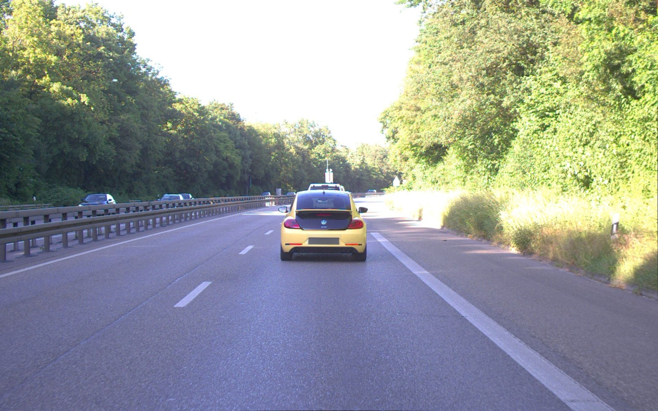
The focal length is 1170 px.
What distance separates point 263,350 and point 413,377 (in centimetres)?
188

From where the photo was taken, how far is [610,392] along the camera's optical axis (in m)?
8.79

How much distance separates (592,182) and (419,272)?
15563 millimetres

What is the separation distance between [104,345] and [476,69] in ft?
143

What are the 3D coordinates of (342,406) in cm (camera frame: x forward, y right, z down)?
(829, 11, 144)

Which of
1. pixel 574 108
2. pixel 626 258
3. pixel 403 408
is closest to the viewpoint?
pixel 403 408

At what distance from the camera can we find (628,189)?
107ft

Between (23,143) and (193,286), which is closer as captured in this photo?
(193,286)

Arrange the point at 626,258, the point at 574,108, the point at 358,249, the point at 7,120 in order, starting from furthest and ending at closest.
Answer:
the point at 7,120 → the point at 574,108 → the point at 358,249 → the point at 626,258

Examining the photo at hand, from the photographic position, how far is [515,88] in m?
52.1

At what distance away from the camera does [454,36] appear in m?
58.4

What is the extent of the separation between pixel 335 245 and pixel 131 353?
478 inches

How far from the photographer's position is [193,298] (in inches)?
626

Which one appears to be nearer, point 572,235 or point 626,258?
point 626,258

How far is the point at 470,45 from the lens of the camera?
60.6 m

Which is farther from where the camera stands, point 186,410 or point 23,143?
point 23,143

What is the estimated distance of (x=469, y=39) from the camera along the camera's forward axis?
54992mm

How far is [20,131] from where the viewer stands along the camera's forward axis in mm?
78500

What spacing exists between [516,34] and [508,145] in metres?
7.40

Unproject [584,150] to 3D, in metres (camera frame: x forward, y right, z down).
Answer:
(36.56, 8.02, -1.57)

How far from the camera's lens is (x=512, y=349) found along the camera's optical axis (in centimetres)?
1115

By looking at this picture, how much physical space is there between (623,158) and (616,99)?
92.1 inches

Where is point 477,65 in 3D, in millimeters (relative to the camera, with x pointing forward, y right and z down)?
(51154, 6586, -5882)
